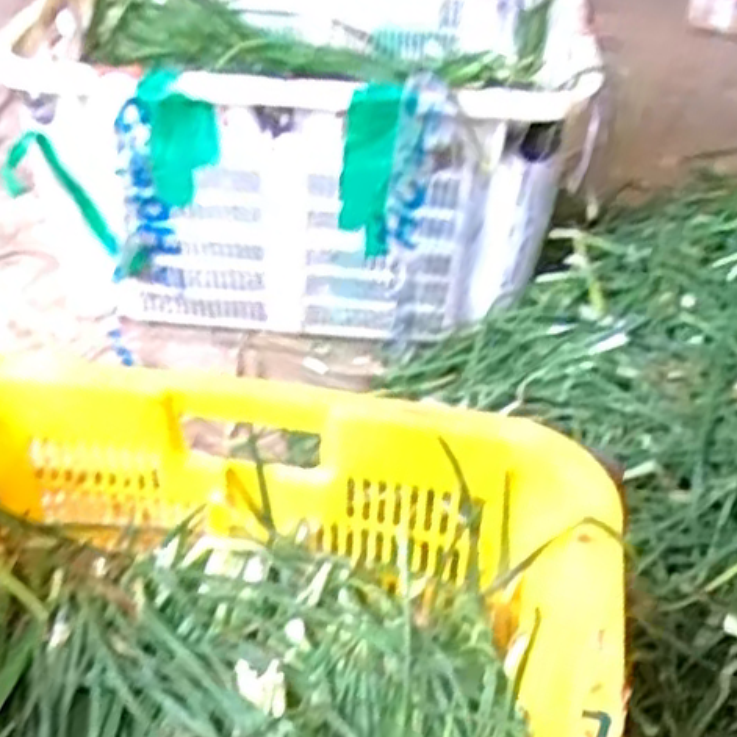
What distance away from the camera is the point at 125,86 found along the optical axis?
39.71 inches

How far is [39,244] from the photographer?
1350 millimetres

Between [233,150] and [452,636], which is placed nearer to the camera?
[452,636]

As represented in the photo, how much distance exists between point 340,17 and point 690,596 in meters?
0.892

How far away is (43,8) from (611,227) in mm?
758

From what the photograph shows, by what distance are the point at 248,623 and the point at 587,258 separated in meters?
0.657

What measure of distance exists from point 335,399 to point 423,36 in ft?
2.949

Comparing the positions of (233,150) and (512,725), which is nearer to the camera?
(512,725)

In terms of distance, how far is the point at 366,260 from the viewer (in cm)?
117.1

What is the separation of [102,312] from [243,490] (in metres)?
0.667

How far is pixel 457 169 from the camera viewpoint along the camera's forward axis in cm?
107.1

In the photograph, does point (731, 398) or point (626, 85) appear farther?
point (626, 85)

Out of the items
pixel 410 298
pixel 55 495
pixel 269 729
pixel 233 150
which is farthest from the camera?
pixel 410 298

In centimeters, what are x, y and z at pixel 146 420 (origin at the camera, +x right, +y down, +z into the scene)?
(-15.0, 3.5, 65.2)

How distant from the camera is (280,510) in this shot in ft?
2.262

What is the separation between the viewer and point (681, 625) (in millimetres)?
891

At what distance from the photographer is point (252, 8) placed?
4.431 feet

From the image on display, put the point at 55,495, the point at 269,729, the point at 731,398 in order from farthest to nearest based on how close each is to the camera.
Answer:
the point at 731,398, the point at 55,495, the point at 269,729

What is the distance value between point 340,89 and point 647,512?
1.732ft

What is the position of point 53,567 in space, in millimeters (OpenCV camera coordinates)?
(-226, 143, 687)

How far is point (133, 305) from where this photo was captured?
1265 millimetres

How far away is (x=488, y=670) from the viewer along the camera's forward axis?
62.7 centimetres

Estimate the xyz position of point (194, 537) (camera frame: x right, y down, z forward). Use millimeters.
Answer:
(-126, 123, 700)
